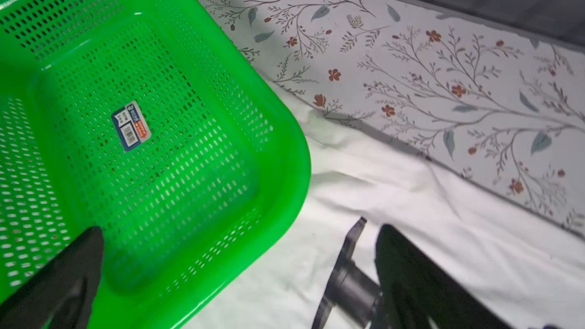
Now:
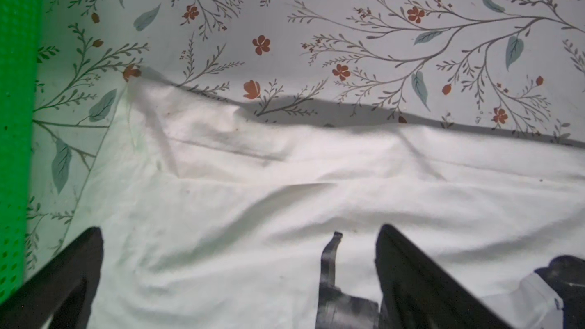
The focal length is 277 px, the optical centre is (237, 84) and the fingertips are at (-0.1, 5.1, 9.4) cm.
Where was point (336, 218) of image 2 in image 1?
[366, 211]
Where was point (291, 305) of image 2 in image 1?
[314, 256]
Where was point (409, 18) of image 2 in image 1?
[452, 92]
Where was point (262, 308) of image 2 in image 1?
[293, 248]
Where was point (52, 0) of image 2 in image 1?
[210, 10]
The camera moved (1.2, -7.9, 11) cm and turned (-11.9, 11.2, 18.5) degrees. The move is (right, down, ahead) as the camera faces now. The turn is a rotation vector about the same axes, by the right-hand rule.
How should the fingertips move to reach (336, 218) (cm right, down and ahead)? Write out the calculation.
Match in image 1: (366, 211)
Lens distortion: small
With the camera's turn undone = (366, 211) rotated by (11.9, -11.2, -18.5) degrees = (321, 108)
Shift in y = 108 − 218 = -110 px
Pixels from centre = 108 − 84 = 24 px
Depth = (focal length × move down − pixels from centre × move ahead) / shift = (277 × (-7.9) − 24 × 11) / (-110) = (-2188.3 − 264) / (-110) = -2452.3 / (-110) = 22.3 cm
Right of the camera ≈ 8.0 cm
Down from the camera ≈ 10.1 cm
From the fingertips = (right, down, depth) − fingertips = (8.0, 10.1, 22.3) − (-0.1, 5.1, 9.4) = (8.1, 5.0, 12.9) cm
Between the fingers? no
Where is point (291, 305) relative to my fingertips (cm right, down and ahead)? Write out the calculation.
Match in image 1: (314, 256)
Lens distortion: small
With the camera's turn undone = (314, 256) rotated by (11.9, -11.2, -18.5) degrees = (290, 160)
Shift in y = 160 − 305 = -145 px
Pixels from centre = 160 − 84 = 76 px
Depth = (focal length × move down − pixels from centre × move ahead) / shift = (277 × (-7.9) − 76 × 11) / (-145) = (-2188.3 − 836) / (-145) = -3024.3 / (-145) = 20.9 cm
Right of the camera ≈ 4.0 cm
Down from the camera ≈ 15.6 cm
From the fingertips = (right, down, depth) − fingertips = (4.0, 15.6, 20.9) − (-0.1, 5.1, 9.4) = (4.1, 10.5, 11.5) cm
Between the fingers? no
